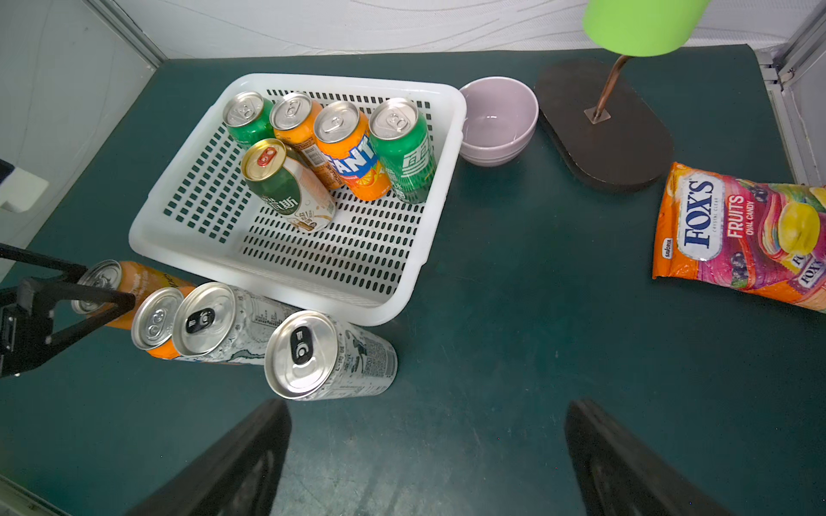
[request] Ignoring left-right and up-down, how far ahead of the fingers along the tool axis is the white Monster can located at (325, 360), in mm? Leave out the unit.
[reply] 82
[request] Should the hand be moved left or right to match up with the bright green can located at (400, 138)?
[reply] left
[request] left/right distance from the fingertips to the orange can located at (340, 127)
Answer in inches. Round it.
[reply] 4 left
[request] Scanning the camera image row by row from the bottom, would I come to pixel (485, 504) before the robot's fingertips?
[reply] yes
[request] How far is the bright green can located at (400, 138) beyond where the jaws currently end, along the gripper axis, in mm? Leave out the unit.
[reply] 255
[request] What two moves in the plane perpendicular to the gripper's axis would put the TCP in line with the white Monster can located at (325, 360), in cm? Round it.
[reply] 7 left, then 6 down
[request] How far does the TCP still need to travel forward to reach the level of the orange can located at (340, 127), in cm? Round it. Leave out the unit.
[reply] 28
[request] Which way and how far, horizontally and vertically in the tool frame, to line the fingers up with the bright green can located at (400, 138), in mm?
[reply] 24 left, then 53 up
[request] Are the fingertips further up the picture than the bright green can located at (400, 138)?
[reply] no
